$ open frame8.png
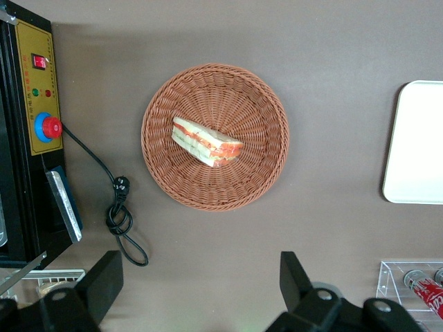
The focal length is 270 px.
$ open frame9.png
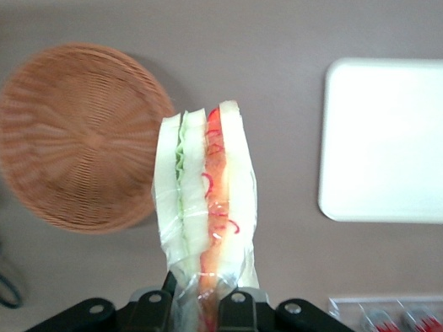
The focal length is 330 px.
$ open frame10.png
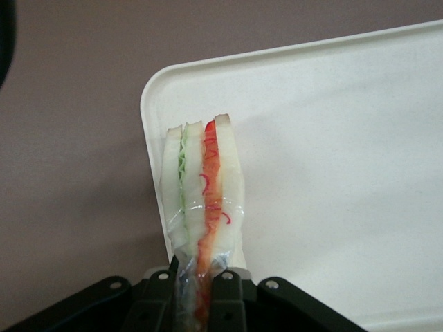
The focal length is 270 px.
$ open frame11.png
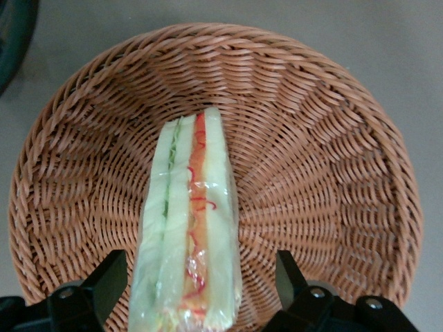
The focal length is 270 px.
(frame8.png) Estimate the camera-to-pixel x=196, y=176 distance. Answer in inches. 23.3 inches.
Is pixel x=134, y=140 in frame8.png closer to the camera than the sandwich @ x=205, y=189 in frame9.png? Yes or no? No.
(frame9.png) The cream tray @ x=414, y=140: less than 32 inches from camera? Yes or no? Yes.
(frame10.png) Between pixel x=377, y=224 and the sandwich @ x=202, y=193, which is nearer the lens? The sandwich @ x=202, y=193.
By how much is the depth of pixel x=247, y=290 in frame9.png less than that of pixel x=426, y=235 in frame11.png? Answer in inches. 4.6 inches.
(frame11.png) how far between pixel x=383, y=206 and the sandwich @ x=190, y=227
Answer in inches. 5.7 inches.
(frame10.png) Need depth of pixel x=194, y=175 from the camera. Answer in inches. 6.3 inches.
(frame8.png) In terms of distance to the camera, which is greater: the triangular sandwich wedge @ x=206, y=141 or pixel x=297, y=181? Pixel x=297, y=181.
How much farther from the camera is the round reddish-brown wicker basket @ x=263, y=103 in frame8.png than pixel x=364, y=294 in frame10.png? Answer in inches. 11.3 inches.
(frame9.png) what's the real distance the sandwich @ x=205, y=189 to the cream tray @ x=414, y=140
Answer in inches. 20.1 inches.
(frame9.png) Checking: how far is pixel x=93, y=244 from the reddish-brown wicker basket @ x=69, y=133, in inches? 7.9 inches.
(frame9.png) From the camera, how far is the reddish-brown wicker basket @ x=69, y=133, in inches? 21.5 inches.
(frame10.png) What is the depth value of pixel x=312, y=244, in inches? 9.5 inches.
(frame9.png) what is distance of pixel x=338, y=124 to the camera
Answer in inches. 21.1 inches.
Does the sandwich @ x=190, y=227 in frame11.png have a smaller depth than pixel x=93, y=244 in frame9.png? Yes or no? Yes.
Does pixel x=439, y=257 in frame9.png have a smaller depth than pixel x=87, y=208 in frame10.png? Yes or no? No.
